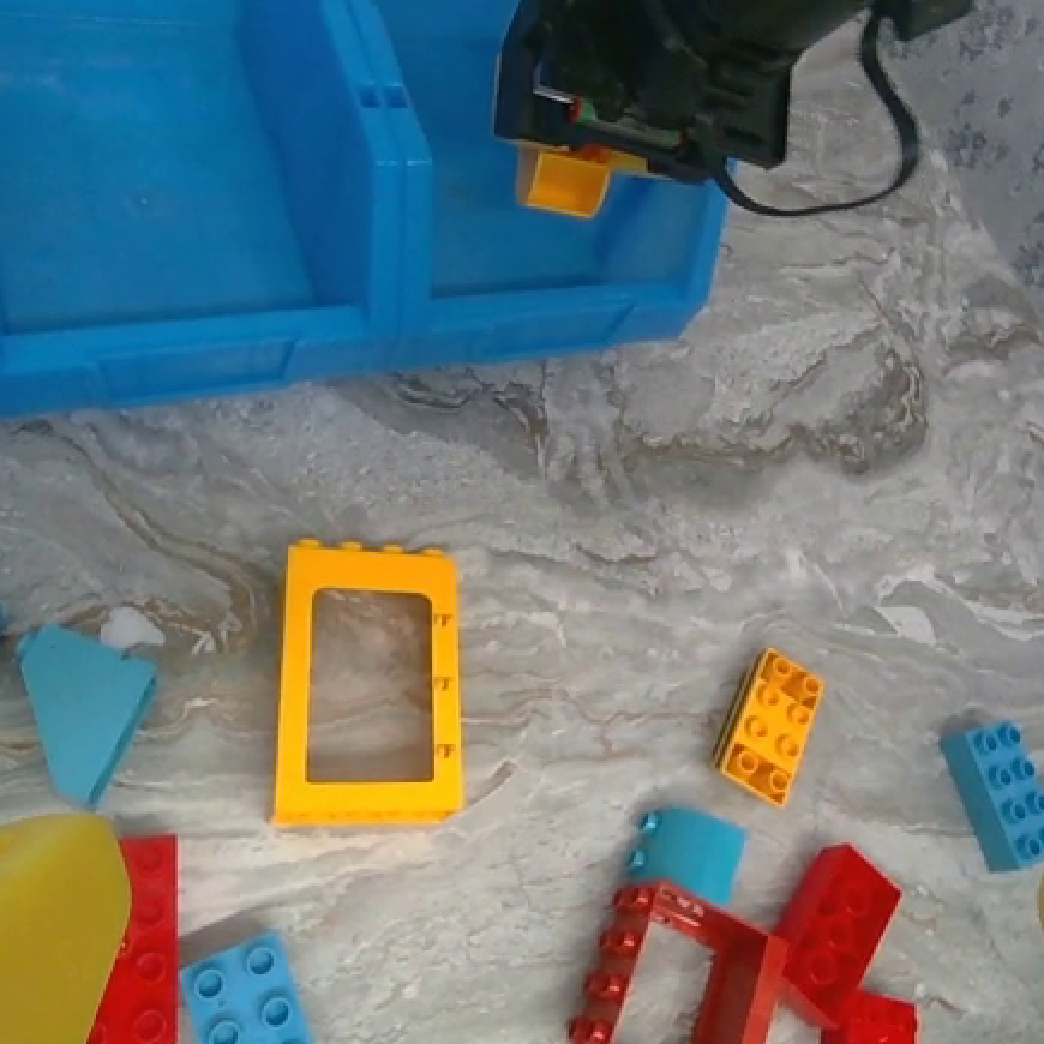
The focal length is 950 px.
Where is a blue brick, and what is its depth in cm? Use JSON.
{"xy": [994, 793], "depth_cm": 43.2}
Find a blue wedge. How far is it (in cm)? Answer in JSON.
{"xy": [85, 711], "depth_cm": 30.1}
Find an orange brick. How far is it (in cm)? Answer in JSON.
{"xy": [774, 721], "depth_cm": 40.6}
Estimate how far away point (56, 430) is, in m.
0.366
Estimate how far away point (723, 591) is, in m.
0.447
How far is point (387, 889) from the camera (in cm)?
34.1
